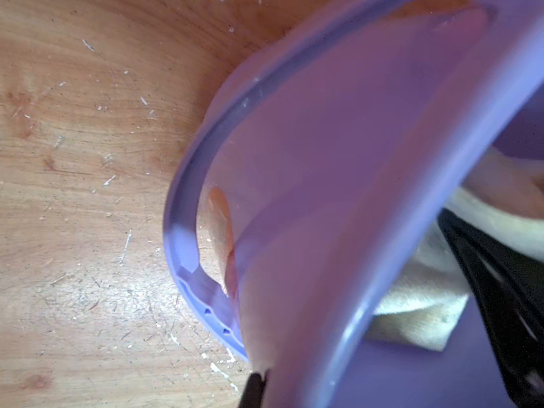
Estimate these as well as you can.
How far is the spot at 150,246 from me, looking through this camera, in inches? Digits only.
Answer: 9
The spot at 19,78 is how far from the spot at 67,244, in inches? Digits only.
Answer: 4
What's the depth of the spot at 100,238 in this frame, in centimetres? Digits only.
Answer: 22
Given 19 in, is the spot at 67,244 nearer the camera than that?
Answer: Yes
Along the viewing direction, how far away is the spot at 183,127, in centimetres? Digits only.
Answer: 23
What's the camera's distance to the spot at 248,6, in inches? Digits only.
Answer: 9
